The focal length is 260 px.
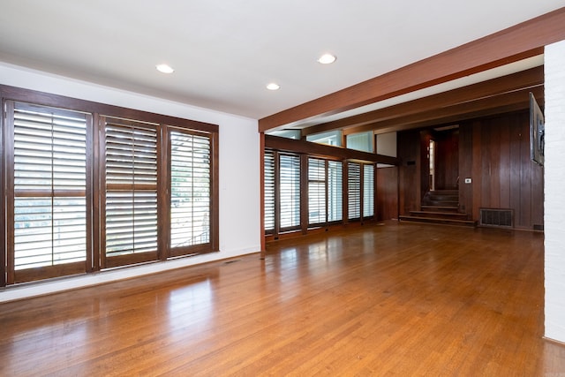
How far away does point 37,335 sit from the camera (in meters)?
2.16

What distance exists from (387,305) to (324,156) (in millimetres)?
4918

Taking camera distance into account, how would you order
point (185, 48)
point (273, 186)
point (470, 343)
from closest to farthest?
1. point (470, 343)
2. point (185, 48)
3. point (273, 186)

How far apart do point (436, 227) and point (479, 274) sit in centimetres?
481

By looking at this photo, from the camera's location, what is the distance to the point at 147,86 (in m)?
3.44

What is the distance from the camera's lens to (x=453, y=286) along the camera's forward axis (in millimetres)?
3137

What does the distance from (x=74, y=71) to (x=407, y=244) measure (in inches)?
244

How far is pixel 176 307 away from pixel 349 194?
6362 mm

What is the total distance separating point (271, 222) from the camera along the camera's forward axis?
5953 mm

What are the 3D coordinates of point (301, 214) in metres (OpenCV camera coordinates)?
(0.48, 0.64, 6.57)

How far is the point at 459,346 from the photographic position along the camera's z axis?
1.94m

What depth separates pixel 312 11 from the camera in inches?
77.7

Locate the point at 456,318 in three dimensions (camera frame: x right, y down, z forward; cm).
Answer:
(158, 118, 237)

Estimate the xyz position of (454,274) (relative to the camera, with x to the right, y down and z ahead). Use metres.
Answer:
(2.36, 1.17, 3.58)

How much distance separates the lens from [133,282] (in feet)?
11.1

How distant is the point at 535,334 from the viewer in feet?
6.86

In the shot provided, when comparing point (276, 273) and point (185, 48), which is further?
point (276, 273)

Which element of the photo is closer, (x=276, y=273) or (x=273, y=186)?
(x=276, y=273)

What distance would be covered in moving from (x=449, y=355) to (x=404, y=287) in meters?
1.32

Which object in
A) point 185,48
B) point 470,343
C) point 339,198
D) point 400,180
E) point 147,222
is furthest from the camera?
point 400,180

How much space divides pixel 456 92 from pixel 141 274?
5628 mm

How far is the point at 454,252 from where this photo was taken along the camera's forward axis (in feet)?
15.8

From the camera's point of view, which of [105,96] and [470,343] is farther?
[105,96]
